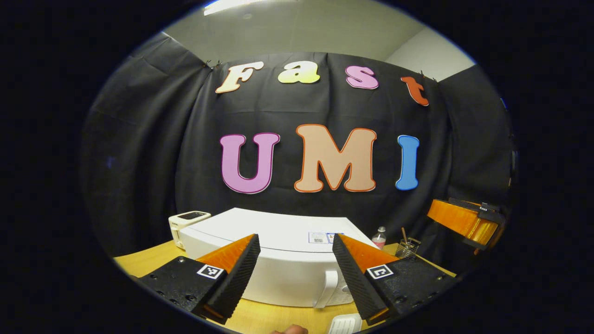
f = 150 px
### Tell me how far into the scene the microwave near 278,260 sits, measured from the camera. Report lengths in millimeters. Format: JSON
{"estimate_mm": 194}

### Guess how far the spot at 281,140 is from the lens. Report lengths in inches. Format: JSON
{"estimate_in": 23.1}

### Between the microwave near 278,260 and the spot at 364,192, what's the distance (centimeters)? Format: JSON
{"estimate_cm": 47.1}

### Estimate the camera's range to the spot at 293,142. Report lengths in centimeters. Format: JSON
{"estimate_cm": 57.9}

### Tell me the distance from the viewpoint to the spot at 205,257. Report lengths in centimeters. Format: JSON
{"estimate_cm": 7.3}

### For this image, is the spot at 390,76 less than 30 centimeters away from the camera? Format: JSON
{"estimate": false}

